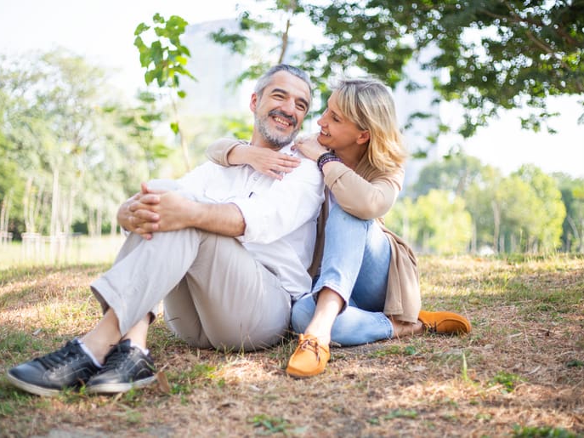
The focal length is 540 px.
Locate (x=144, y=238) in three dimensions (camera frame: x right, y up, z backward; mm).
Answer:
(-609, -81, -2233)

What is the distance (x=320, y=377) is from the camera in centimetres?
232

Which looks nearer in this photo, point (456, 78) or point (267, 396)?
point (267, 396)

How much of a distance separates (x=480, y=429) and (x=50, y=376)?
5.13ft

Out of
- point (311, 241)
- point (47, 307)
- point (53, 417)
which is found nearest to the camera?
point (53, 417)

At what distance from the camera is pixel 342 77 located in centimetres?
301

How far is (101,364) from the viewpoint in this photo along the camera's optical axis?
7.02 ft

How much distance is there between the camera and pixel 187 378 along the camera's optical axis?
228 centimetres

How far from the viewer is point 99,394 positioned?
2068 mm

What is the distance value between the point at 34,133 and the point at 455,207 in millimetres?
40783

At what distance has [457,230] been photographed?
2072 inches

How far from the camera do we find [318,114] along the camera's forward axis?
248 inches

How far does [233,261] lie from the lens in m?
2.36

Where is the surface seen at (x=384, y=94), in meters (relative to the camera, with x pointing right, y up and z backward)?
(0.50, 0.67, -2.91)

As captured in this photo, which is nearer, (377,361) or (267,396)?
(267,396)

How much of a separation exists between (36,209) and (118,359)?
1110 inches

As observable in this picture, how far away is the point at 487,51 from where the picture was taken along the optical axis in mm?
6339

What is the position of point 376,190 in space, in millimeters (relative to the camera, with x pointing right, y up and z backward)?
(411, 141, -2622)

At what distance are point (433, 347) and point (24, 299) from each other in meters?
3.09

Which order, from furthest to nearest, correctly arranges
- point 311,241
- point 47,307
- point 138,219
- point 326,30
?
point 326,30, point 47,307, point 311,241, point 138,219

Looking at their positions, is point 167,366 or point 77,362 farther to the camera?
point 167,366

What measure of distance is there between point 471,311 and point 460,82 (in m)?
4.16

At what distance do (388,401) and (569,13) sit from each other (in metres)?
4.47
